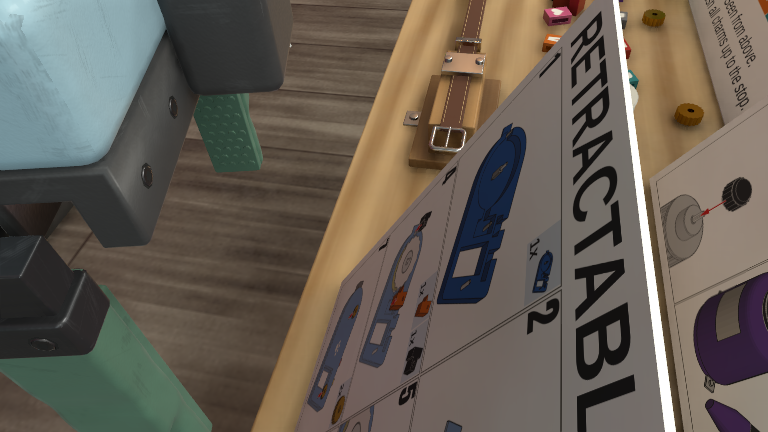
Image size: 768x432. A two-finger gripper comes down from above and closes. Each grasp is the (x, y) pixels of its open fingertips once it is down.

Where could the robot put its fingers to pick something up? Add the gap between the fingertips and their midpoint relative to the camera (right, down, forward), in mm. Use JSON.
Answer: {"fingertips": [[633, 18], [672, 25]], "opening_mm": 47, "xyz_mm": [342, -247, 697]}

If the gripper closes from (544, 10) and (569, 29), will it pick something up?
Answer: Yes

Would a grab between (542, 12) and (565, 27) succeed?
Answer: Yes

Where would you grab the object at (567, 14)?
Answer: [[541, 9], [557, 31]]

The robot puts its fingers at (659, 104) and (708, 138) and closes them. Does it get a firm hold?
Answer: Yes

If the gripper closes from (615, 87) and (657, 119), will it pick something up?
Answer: No

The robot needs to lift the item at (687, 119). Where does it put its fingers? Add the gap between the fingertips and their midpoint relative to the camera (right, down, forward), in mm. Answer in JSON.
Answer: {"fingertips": [[663, 112], [711, 126]], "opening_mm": 48, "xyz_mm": [315, -101, 569]}

